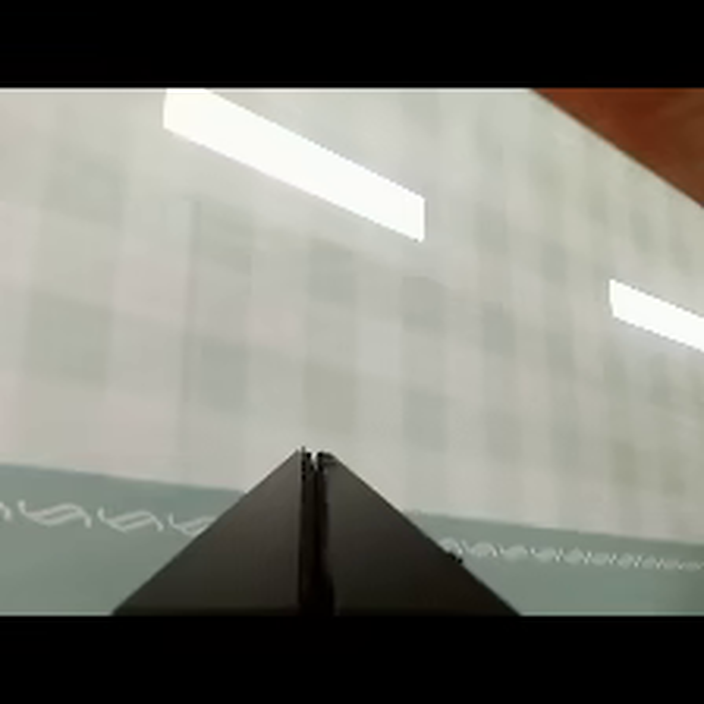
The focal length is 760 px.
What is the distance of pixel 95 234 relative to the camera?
0.362 metres

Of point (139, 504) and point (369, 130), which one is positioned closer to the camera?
point (139, 504)

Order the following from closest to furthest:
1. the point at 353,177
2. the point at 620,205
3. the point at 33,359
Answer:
the point at 33,359, the point at 353,177, the point at 620,205

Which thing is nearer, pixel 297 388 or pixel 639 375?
pixel 297 388

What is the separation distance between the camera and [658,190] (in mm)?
756

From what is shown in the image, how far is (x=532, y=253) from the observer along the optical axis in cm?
59.3

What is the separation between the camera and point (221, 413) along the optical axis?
0.386m

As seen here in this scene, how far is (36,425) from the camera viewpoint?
1.070ft

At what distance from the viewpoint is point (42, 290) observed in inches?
13.40

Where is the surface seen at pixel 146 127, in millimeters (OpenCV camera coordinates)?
(-94, -123, 391)

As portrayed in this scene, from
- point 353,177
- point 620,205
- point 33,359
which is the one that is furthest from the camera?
point 620,205

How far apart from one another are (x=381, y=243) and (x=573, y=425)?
0.218 meters

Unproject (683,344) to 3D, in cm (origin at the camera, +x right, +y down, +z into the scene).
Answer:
(34.0, -1.9, 72.1)

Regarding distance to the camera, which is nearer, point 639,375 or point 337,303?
point 337,303

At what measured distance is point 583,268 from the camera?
25.02 inches

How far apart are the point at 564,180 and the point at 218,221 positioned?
1.189 feet

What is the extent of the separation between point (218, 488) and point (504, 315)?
0.273 m

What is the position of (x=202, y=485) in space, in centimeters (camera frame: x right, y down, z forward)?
(-6.2, 6.0, 37.1)

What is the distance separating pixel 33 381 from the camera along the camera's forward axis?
32.9 centimetres

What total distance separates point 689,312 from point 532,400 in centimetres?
29.2

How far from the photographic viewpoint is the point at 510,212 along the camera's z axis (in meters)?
0.586

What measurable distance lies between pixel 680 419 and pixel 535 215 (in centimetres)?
24.2

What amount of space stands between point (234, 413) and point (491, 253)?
26.3 centimetres
